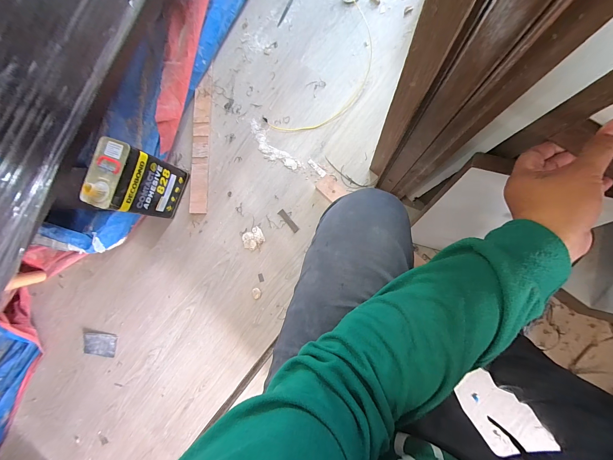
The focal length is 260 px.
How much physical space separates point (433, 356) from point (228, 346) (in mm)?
735

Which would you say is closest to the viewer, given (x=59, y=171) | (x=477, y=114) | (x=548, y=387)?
(x=477, y=114)

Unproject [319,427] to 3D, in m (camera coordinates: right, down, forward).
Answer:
(0.009, 0.137, 0.181)

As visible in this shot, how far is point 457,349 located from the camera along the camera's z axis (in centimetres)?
22.6

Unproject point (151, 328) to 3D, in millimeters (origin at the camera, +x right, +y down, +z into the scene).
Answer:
(-517, 329, 869)

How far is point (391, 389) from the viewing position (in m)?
0.22

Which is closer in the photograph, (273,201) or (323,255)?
(323,255)

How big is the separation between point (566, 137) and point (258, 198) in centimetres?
69.7

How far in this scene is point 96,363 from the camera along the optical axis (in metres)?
0.89

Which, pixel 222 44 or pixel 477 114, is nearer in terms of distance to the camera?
pixel 477 114

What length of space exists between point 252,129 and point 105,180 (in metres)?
0.43

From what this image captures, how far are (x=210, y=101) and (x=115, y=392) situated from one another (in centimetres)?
102.2

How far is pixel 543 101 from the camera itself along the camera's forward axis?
0.836ft

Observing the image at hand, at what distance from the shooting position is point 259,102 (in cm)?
84.9

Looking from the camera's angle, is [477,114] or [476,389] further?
[476,389]

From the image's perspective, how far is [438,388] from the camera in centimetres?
23.4

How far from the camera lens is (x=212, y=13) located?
2.740ft

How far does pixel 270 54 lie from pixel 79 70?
1.747 ft

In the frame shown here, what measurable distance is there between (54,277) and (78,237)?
9.24 inches

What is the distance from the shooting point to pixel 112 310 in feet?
2.96

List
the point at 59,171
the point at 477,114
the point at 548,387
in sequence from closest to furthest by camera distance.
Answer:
the point at 477,114
the point at 548,387
the point at 59,171

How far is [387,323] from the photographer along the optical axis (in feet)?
0.79

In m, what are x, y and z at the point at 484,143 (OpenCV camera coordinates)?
(0.248, -0.121, 0.363)
